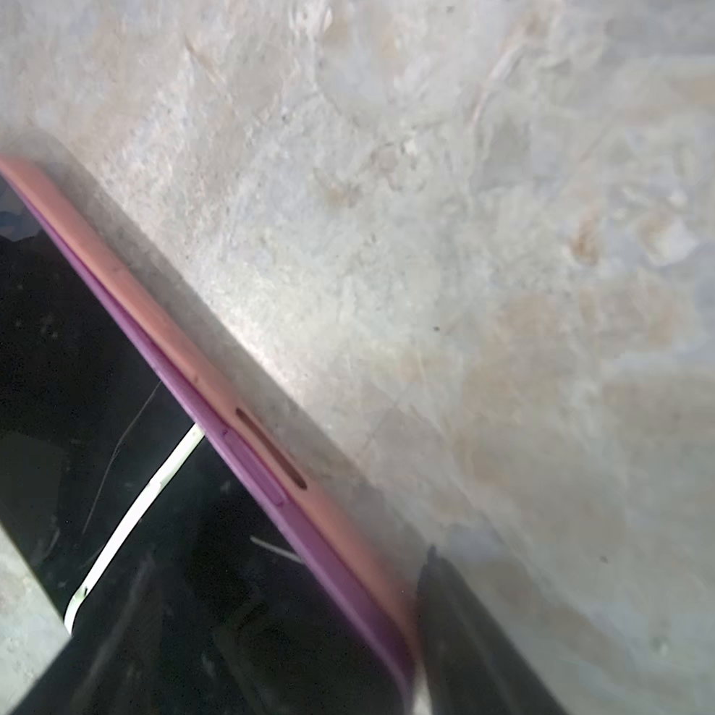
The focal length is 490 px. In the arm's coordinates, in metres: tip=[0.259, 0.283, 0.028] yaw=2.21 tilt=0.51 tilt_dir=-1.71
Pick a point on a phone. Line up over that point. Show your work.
Phone: at (119, 459)
Going straight down, the gripper lands at: (283, 582)
Gap right in the image ≈ -0.042 m
Gap up in the image ≈ 0.016 m
Image right, in the arm's axes = (cos(yaw), sin(yaw)) = (cos(2.21), sin(2.21)) = (-0.597, 0.803)
Image up, in the arm's axes = (-sin(yaw), cos(yaw)) = (-0.803, -0.597)
Move = gap right · image right + gap up · image up = -0.042 · (-0.597, 0.803) + 0.016 · (-0.803, -0.597) = (0.012, -0.043) m
Goal = tip + move = (0.259, 0.283) + (0.012, -0.043) = (0.271, 0.240) m
Length of the move = √(0.012² + (-0.043)²) = 0.045 m
Lined up before moving (within 0.02 m)? 0.045 ≥ 0.02, so no
